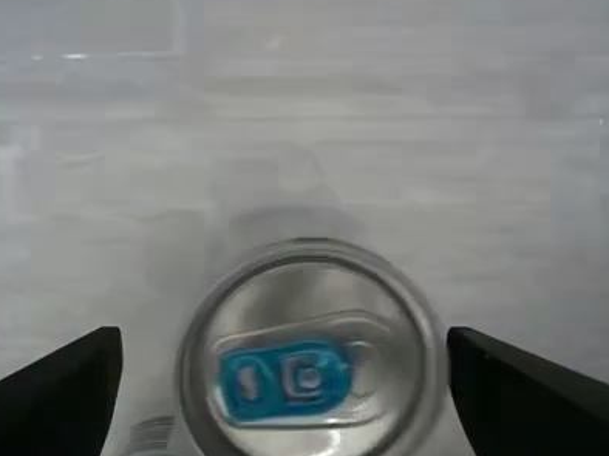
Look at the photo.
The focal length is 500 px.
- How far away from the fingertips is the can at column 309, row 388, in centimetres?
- 1.2 centimetres, roughly.
